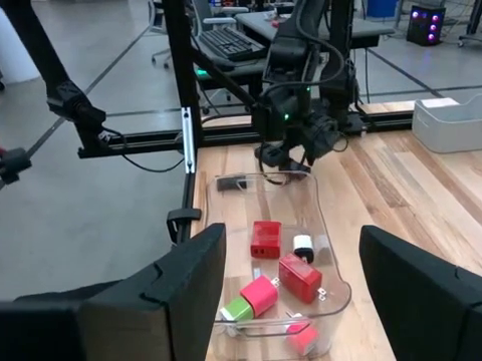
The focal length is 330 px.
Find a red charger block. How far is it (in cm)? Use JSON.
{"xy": [299, 277], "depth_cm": 42.9}
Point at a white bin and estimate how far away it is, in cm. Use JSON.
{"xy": [462, 126], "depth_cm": 70.9}
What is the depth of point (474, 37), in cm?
463.7
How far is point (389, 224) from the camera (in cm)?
56.9
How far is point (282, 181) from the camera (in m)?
0.686
